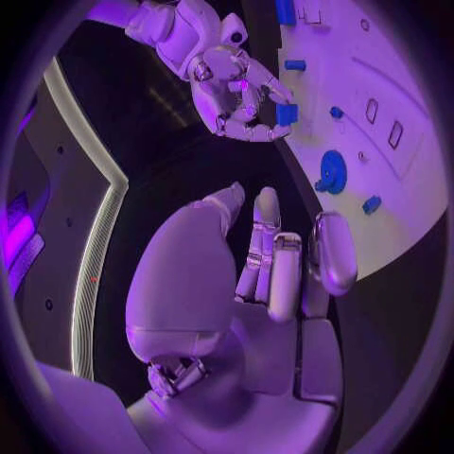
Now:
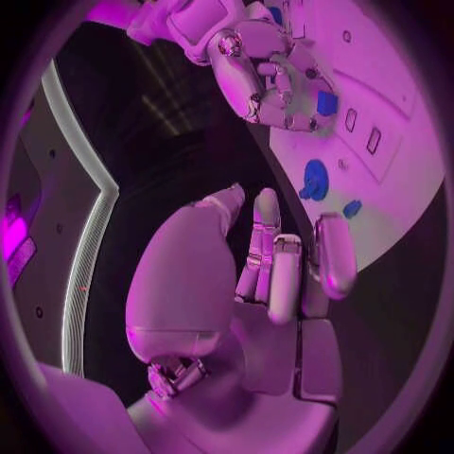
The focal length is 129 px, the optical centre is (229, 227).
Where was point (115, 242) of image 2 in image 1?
[125, 234]
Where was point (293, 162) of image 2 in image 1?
[309, 152]
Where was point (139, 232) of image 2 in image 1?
[149, 224]
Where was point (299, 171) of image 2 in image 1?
[315, 162]
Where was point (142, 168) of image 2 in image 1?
[151, 161]
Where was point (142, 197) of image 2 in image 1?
[151, 189]
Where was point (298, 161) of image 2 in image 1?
[314, 151]
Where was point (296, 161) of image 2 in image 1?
[312, 151]
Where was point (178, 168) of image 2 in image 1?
[187, 160]
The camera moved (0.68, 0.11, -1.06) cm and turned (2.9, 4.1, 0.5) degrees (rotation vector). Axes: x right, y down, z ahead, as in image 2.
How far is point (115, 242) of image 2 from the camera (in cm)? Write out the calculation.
Same point in image 1: (125, 234)
Lens distortion: too large to triangulate
Depth ~ 90.3 cm
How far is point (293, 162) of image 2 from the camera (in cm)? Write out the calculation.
Same point in image 1: (309, 152)
Lens distortion: too large to triangulate
Depth ~ 26.0 cm
